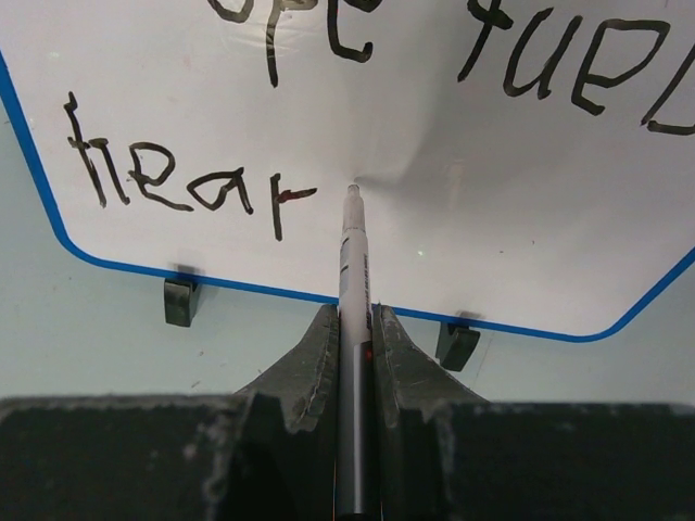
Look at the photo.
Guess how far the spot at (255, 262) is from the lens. 23.5 centimeters
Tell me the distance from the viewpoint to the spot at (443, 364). 25.8 centimeters
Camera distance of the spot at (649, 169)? 17.9 centimeters
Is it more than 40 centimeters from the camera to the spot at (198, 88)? nope
